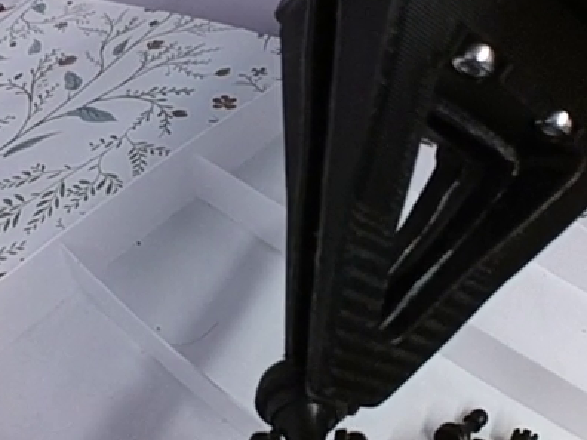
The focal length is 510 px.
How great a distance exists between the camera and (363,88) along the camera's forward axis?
0.073m

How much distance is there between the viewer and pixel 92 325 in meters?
0.213

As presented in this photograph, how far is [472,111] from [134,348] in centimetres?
17.4

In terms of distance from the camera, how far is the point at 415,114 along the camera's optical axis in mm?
73

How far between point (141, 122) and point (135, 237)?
0.341 feet

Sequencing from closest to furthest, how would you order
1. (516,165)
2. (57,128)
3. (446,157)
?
1. (516,165)
2. (446,157)
3. (57,128)

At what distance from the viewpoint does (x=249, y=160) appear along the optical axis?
0.924ft

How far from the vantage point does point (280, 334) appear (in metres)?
0.216

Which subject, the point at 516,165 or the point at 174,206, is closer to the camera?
the point at 516,165

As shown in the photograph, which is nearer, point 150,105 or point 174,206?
point 174,206

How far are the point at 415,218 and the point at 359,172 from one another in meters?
0.040

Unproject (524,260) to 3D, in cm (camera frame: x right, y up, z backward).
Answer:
(4.3, -0.8, -8.9)

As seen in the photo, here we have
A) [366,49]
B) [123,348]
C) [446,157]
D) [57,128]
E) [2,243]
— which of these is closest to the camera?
[366,49]

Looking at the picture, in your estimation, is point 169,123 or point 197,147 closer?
point 197,147

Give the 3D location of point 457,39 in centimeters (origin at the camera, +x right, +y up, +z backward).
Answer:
(2.5, 2.7, -7.0)

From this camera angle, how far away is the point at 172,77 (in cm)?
35.0

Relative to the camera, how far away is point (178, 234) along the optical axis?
0.249 m

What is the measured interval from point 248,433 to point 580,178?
0.497 ft

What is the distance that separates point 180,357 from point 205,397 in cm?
1.9

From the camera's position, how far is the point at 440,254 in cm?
9.5

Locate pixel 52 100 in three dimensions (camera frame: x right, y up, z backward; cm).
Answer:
(-17.4, 8.5, -33.0)

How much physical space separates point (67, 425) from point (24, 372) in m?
0.034

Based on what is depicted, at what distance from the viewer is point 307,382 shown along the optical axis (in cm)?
8.9
